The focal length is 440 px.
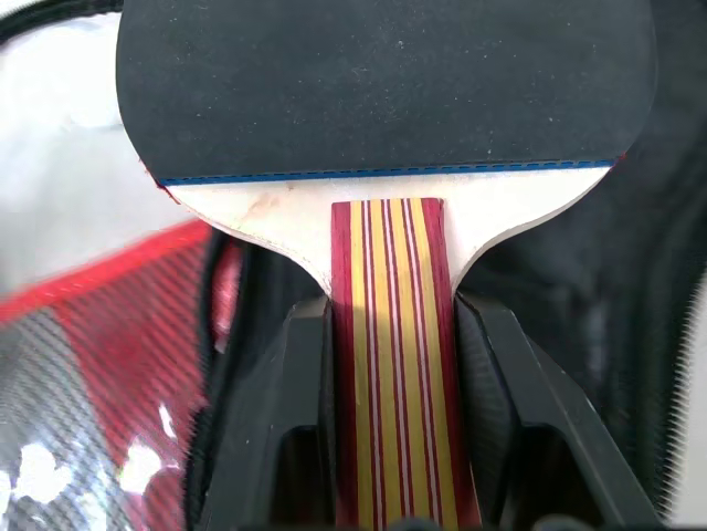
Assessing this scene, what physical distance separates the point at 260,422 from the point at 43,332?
178mm

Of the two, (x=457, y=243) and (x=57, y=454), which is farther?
(x=57, y=454)

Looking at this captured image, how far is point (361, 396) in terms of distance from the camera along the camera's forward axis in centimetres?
7.8

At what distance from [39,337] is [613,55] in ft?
0.78

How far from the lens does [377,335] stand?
82 millimetres

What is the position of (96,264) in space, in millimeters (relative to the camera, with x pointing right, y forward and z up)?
(-115, 197, 0)

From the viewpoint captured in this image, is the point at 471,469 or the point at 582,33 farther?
the point at 582,33

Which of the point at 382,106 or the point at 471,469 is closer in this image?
the point at 471,469

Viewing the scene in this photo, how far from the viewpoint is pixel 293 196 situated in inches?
4.26

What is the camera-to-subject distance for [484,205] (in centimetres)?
10.5

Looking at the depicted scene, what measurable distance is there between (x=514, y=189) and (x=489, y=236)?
0.01 m

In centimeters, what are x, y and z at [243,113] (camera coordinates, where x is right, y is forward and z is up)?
(-2.8, 11.6, 4.1)

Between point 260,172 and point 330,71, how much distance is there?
3.5 cm

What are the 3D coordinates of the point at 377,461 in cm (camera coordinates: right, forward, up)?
(0.5, 7.4, -3.3)

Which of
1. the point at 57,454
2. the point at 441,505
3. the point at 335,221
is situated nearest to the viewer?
the point at 441,505

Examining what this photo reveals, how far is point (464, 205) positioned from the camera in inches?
4.14

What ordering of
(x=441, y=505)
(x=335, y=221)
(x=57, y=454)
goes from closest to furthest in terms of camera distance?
1. (x=441, y=505)
2. (x=335, y=221)
3. (x=57, y=454)

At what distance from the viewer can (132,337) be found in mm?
177

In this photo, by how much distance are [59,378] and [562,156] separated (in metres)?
0.20

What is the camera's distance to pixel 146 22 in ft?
0.41

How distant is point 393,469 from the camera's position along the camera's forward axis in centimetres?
7.3

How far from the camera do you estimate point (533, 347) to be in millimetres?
71

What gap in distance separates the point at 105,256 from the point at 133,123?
113 millimetres
